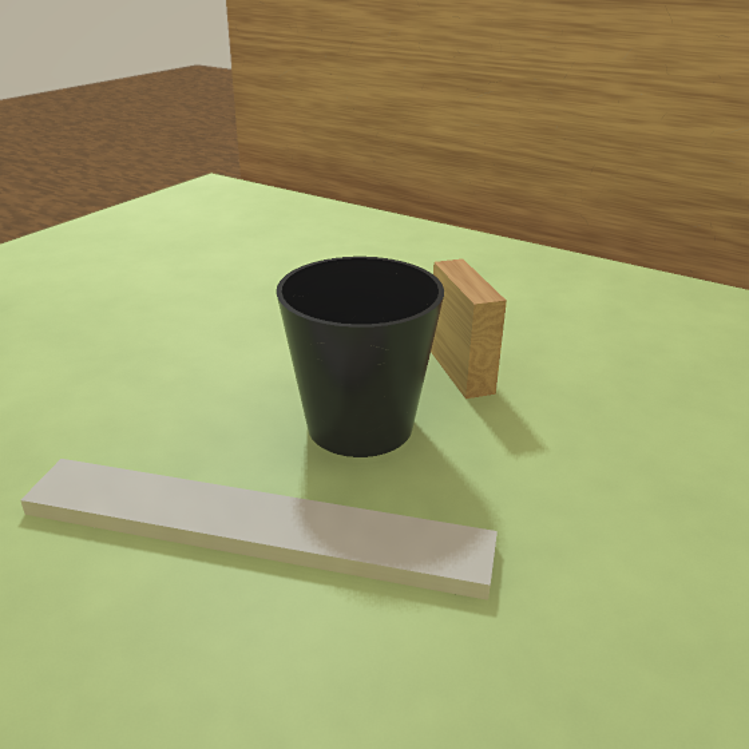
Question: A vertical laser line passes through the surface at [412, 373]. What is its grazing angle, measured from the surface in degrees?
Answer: 9 degrees

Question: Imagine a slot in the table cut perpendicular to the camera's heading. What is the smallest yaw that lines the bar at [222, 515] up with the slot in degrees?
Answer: 13 degrees

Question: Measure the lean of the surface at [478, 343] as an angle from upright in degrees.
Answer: 0 degrees

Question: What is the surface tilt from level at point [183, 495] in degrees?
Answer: 0 degrees

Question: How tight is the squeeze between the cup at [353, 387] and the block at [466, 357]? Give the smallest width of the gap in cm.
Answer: 3.1cm

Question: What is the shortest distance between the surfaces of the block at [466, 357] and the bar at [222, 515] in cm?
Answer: 12.6cm

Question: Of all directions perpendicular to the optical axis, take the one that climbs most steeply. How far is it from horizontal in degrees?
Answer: 59 degrees

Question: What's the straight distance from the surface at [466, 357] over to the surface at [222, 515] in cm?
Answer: 18.2cm

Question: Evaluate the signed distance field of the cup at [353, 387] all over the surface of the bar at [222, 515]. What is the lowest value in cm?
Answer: 4.9cm

